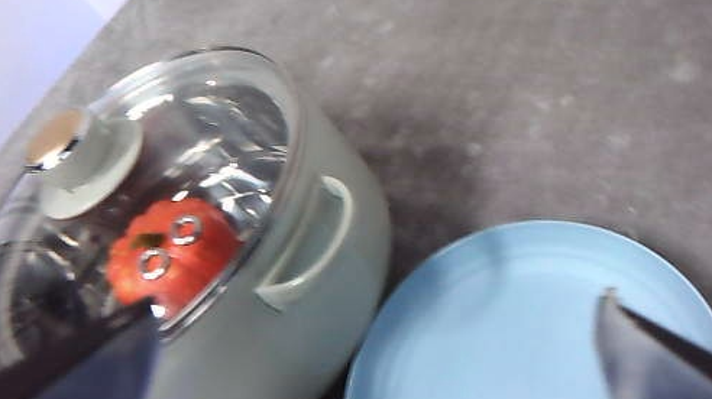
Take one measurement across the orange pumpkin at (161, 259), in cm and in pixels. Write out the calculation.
Physical size ≈ 8.0 cm
Edges: (119, 300), (216, 208)
Size in pixels = √((216 - 119)² + (300 - 208)²) = 134 px
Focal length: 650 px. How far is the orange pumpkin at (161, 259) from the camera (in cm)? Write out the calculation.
Distance from the camera = focal length × physical size / size in pixels = 650 × 8.0 / 134 = 38.8 cm
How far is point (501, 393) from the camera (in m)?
0.36
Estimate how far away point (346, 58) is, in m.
0.61
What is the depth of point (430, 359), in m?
0.39
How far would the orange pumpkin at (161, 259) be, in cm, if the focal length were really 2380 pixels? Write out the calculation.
Distance from the camera = focal length × physical size / size in pixels = 2380 × 8.0 / 134 = 142.1 cm
